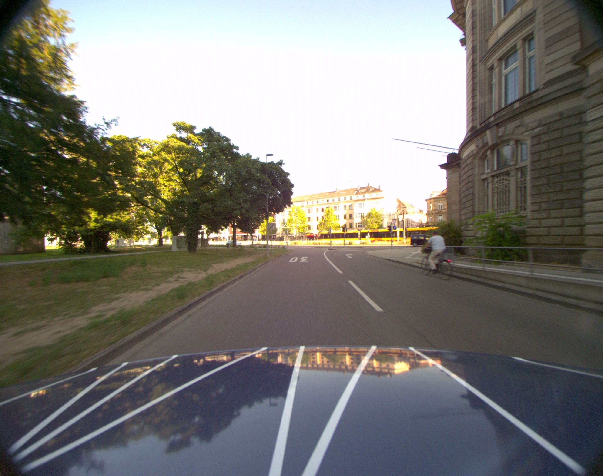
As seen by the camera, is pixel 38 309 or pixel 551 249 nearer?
pixel 38 309

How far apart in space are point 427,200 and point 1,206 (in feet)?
262

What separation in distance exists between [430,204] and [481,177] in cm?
6279

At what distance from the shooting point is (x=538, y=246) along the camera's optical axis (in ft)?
28.8

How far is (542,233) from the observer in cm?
863

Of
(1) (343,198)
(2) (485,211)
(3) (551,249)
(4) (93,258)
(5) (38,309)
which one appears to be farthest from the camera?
(1) (343,198)

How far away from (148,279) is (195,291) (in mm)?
3204

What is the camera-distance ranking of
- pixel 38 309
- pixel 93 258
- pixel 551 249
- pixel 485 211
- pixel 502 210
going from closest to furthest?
pixel 38 309, pixel 551 249, pixel 502 210, pixel 485 211, pixel 93 258

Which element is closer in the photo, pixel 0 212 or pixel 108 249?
pixel 0 212

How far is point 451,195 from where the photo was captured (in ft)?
52.5

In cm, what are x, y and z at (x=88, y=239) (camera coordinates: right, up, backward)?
(-2026, 7, -2000)

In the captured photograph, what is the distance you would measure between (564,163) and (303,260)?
43.9ft

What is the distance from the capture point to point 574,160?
7.88 m

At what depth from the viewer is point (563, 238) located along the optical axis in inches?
322

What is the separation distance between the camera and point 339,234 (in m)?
60.9

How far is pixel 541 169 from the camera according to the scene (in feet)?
28.2

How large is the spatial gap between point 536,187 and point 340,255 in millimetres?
12800

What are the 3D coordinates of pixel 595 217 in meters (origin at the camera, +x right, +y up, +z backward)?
(8.65, 0.67, -6.26)

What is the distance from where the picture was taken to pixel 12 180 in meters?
6.90

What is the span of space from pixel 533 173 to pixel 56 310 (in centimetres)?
1638

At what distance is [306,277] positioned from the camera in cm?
883

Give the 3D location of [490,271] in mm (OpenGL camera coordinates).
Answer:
(7119, -1192, -8024)
